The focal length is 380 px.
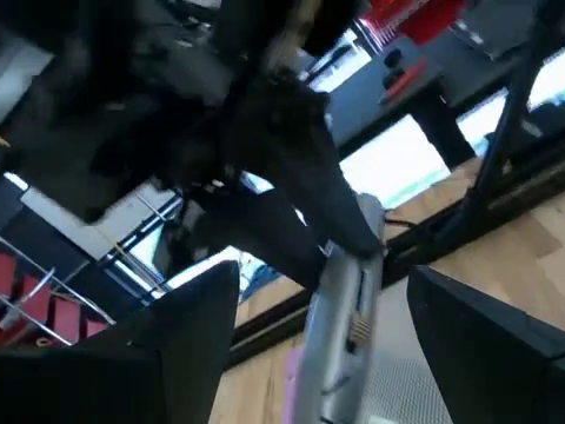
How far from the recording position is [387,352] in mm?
448

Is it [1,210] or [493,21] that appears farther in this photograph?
[1,210]

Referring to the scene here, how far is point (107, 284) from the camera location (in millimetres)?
3516

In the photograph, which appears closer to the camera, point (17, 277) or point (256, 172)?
point (256, 172)

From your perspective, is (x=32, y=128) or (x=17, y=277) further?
(x=17, y=277)

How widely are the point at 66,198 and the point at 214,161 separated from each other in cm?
6.6

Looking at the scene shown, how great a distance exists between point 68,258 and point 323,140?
3.715 metres

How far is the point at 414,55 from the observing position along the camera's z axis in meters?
0.970

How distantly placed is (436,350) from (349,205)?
88mm

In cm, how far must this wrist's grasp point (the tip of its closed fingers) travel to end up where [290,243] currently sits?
8.4

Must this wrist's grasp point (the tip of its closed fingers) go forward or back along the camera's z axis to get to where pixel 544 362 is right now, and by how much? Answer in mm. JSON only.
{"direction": "back", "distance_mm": 53}

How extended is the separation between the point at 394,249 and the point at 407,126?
1.368 feet

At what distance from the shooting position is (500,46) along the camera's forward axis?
765 millimetres

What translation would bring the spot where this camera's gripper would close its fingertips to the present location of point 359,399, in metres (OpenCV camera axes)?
(0.012, 0.039, 0.010)

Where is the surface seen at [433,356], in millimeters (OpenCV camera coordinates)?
(36, 34, 89)

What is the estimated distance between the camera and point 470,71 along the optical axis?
824 mm

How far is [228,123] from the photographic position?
170mm

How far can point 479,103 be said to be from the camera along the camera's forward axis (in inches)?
31.04

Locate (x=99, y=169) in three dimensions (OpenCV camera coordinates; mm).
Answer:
(-72, -17, 151)

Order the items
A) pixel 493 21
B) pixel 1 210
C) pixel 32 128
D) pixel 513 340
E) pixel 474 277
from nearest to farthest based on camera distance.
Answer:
1. pixel 513 340
2. pixel 32 128
3. pixel 474 277
4. pixel 493 21
5. pixel 1 210

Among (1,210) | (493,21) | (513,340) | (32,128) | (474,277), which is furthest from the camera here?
(1,210)

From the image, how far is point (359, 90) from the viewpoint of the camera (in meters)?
1.095

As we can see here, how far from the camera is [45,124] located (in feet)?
0.482

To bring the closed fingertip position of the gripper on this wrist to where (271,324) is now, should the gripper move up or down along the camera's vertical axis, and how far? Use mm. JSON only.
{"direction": "down", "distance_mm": 174}

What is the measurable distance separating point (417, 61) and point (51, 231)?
129.01 inches

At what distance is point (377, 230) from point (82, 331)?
383.5 centimetres

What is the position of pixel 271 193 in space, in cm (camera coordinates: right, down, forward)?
(-0.6, -1.0, 21.3)
